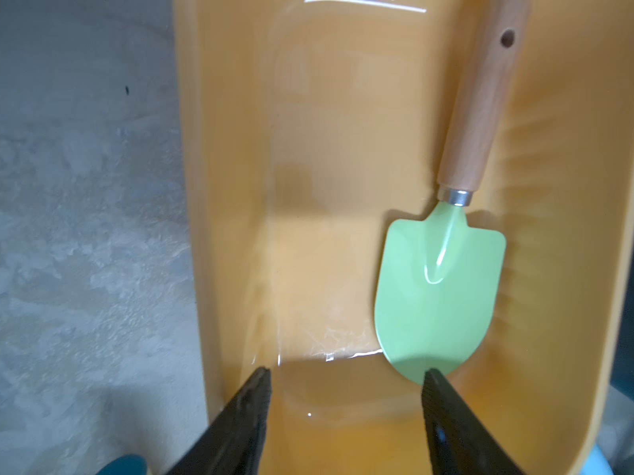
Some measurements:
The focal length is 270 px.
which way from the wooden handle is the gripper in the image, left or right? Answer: Left.
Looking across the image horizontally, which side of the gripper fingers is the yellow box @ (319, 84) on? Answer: Left.
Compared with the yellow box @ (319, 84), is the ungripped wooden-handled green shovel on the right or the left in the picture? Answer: Right.
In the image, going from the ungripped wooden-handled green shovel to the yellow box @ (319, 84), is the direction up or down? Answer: Up.
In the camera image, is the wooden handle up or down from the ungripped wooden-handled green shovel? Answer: Up.
